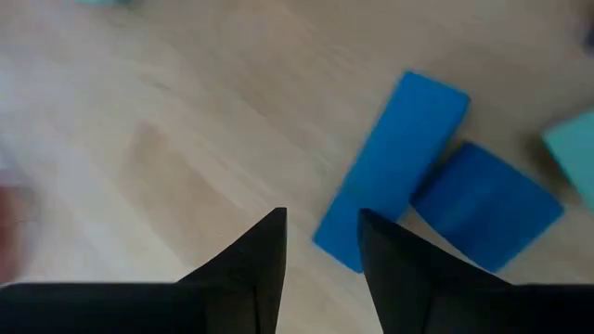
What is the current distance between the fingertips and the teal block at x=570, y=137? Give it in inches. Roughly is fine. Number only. 3
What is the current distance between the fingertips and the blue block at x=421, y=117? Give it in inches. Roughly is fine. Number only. 2
